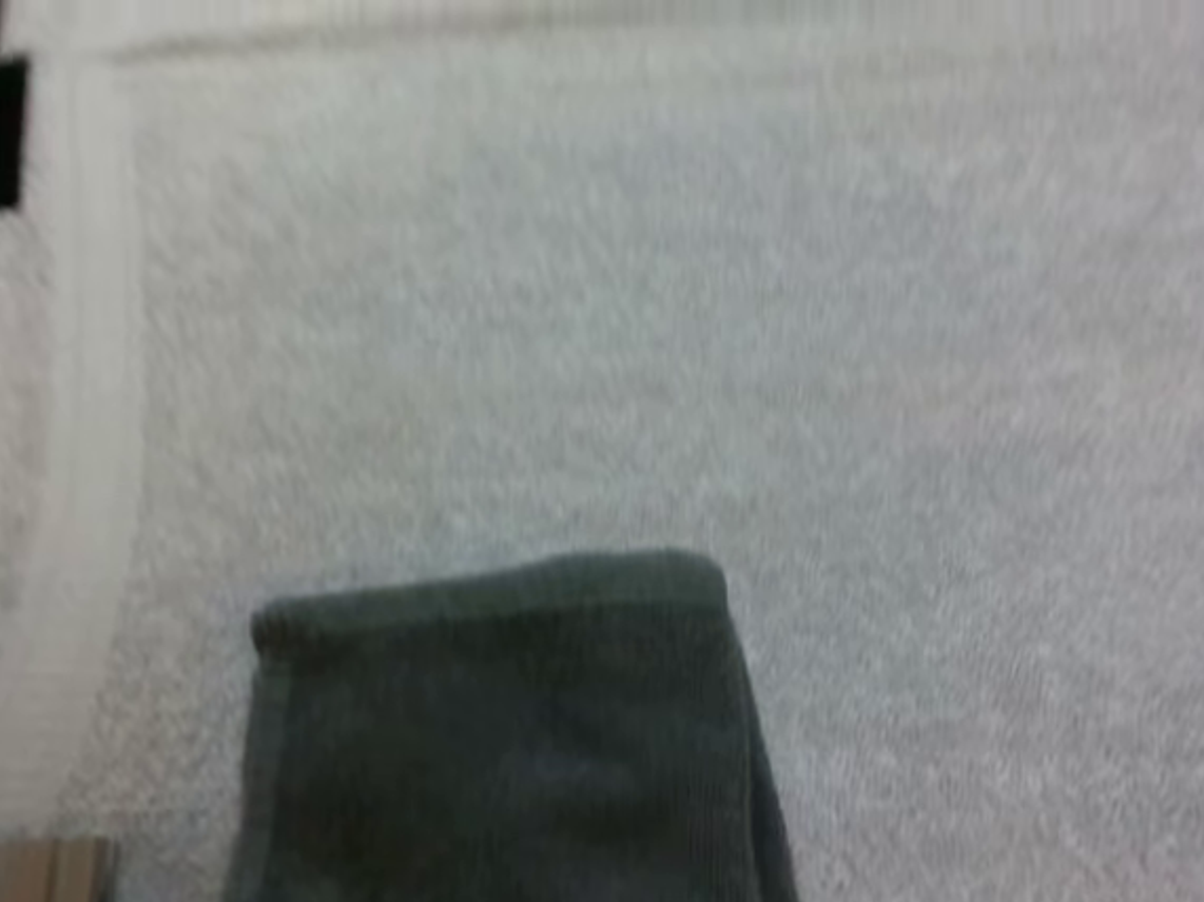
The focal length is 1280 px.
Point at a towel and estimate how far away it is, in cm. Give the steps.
Position in the image: (507, 768)
Opposite edges: (245, 781), (770, 781)
Span in pixels = 770 - 245 = 525 px
Actual span ≈ 15.4 cm
Distance from the camera = focal length * actual span / span in pixels = 1280 * 15.4 / 525 = 37.5 cm
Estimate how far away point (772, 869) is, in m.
0.373
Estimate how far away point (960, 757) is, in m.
0.391
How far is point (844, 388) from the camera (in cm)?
42.9
